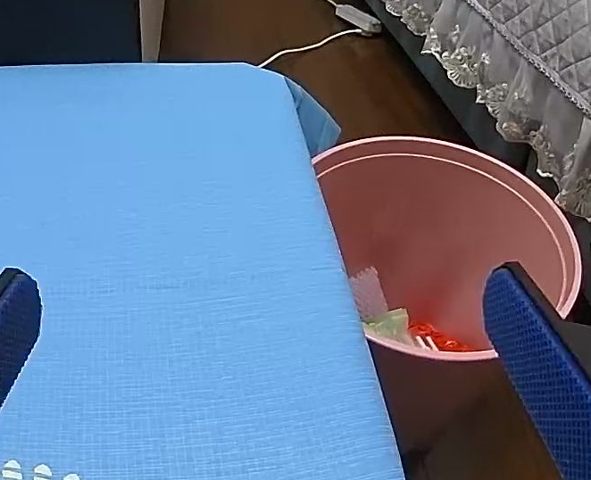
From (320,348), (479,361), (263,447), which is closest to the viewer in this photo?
(263,447)

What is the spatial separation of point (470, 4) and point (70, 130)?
0.687 meters

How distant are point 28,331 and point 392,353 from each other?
267 mm

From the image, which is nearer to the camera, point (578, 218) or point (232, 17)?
point (578, 218)

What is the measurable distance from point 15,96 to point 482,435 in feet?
2.006

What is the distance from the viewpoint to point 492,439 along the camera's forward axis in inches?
23.05

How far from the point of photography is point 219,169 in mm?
400

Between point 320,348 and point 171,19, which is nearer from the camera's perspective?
point 320,348

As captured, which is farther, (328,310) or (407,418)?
(407,418)

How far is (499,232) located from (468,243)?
0.041 meters

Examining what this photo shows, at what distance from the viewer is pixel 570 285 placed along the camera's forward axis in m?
0.387

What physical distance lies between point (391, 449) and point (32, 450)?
172 millimetres

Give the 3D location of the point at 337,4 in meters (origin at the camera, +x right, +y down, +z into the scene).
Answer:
(0.131, -0.682, 1.494)

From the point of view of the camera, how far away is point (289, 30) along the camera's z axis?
1.337m

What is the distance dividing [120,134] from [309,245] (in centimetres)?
18.5

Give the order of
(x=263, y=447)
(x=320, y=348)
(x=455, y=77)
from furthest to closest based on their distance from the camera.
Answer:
(x=455, y=77)
(x=320, y=348)
(x=263, y=447)

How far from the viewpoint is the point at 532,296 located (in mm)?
101

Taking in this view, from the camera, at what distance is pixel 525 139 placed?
751 mm

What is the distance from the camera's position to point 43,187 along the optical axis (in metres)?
0.365

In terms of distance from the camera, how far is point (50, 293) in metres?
0.302

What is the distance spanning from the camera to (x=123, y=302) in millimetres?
305

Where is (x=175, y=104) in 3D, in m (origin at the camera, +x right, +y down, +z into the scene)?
(-0.104, -0.116, 0.459)

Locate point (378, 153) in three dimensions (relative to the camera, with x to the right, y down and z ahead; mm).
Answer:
(78, -80, 506)
